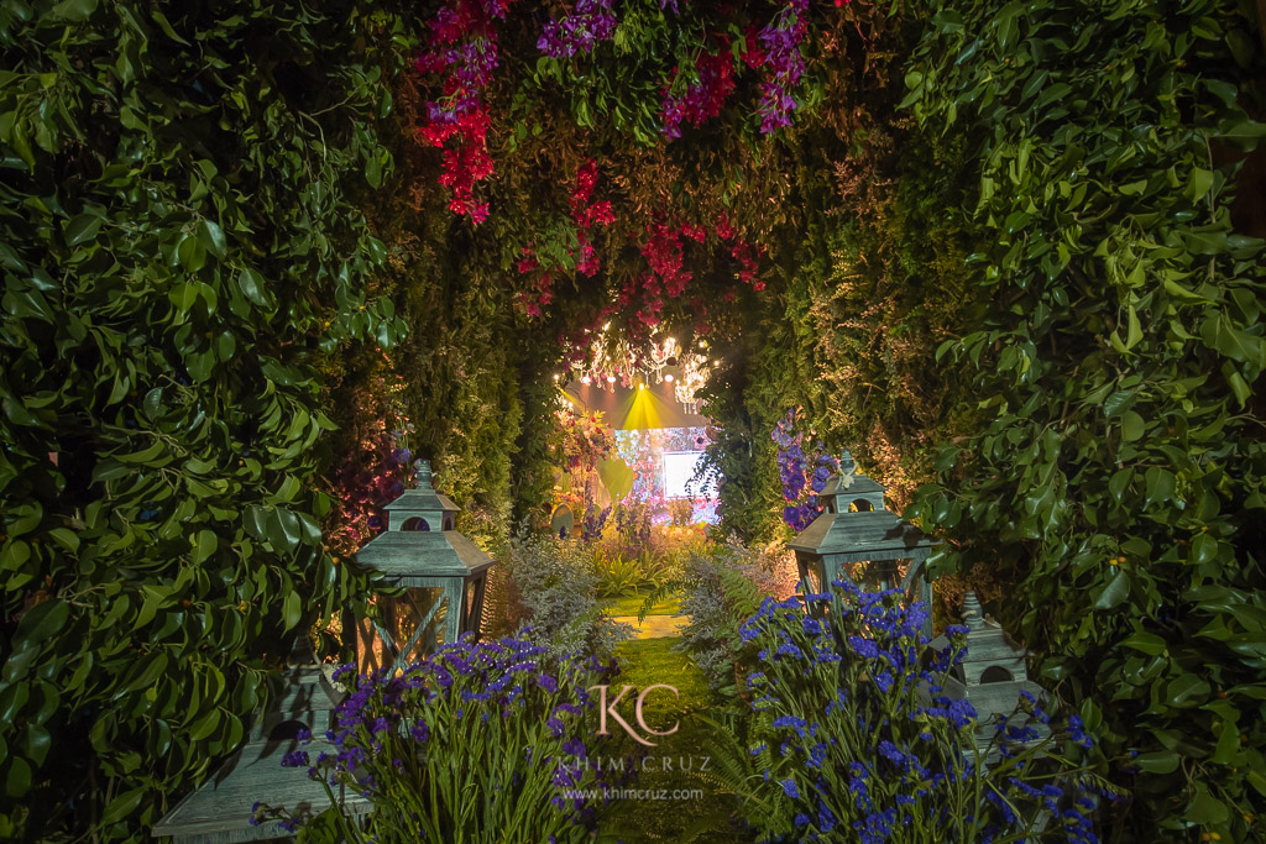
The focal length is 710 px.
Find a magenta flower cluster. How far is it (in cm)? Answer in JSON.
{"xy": [800, 473], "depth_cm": 222.0}
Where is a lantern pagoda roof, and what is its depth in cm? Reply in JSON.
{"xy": [862, 536], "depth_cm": 128.4}
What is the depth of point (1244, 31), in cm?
99.6
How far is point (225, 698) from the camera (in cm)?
102.9
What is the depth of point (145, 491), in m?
0.99
